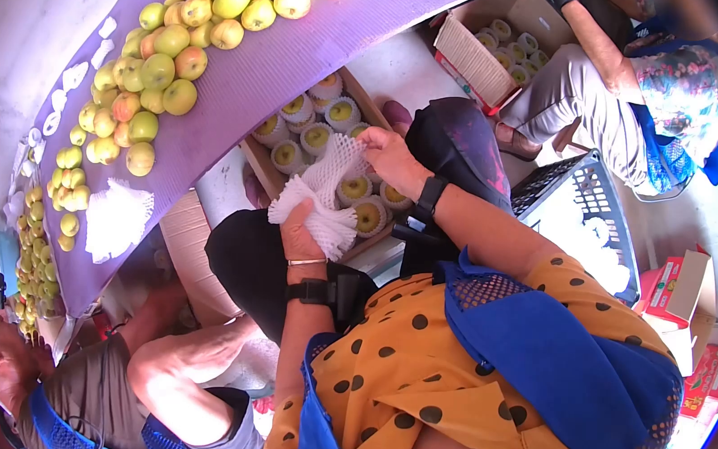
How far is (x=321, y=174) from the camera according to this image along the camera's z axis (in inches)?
16.18

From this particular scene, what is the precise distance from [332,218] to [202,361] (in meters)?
0.381

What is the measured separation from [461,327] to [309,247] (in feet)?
0.815

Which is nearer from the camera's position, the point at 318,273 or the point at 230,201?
the point at 318,273

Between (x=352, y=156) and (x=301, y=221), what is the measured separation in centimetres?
12.3

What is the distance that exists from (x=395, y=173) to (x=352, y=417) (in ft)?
0.958

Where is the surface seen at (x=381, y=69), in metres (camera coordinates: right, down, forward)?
(0.077, -0.495, 0.781)

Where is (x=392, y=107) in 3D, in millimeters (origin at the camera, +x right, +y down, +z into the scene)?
(105, -353, 776)

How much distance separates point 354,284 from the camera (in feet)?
1.331

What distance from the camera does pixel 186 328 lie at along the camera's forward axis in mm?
745

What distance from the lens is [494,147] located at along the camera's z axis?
0.353 m

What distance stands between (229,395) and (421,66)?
1.090m

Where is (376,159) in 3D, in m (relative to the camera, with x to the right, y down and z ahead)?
(0.025, -0.090, 0.371)

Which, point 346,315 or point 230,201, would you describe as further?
point 230,201

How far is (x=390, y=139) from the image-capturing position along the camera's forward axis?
374 millimetres

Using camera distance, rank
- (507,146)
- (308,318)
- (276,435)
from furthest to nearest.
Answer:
(507,146) > (308,318) > (276,435)

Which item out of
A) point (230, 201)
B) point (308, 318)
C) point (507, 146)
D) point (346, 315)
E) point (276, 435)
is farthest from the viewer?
point (230, 201)

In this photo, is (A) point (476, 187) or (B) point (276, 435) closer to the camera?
(B) point (276, 435)

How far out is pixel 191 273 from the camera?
1.971ft

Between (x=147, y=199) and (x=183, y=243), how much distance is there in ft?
0.811

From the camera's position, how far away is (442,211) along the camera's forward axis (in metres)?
0.350

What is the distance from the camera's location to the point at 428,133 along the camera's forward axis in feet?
1.281

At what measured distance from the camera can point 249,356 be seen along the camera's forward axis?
33.51 inches
